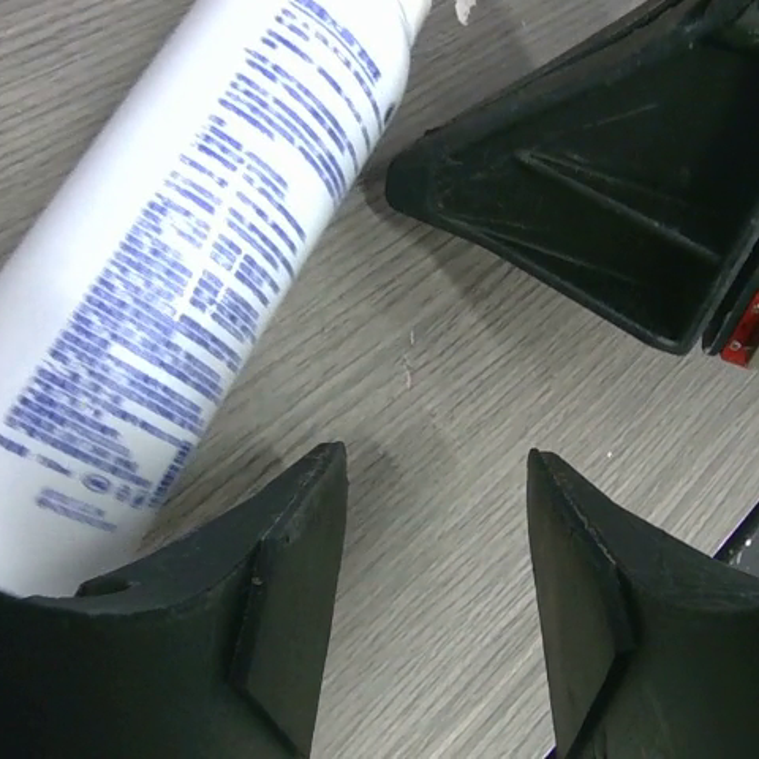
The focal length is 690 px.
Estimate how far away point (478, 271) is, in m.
0.19
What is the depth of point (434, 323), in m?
0.18
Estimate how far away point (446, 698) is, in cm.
18.3
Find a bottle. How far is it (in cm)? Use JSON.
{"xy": [15, 475], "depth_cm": 10.0}
